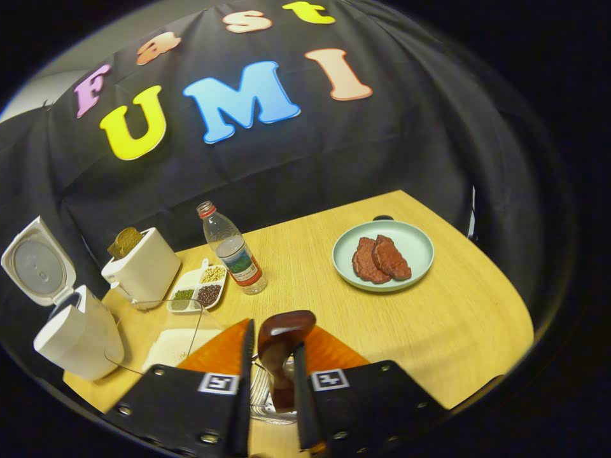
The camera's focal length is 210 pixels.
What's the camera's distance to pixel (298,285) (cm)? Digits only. 39.6
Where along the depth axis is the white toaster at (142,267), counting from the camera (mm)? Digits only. 395
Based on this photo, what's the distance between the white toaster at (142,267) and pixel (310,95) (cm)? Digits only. 79.7
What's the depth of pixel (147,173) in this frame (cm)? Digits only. 59.5
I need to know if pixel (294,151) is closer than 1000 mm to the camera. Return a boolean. True
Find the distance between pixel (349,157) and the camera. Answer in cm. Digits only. 67.4
